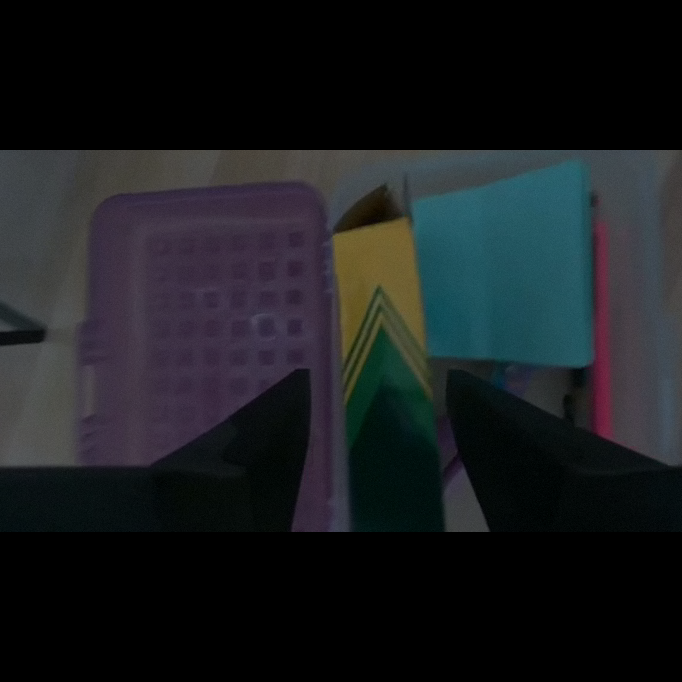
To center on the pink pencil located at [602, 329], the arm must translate right.
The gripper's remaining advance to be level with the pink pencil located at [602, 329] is 64 mm.
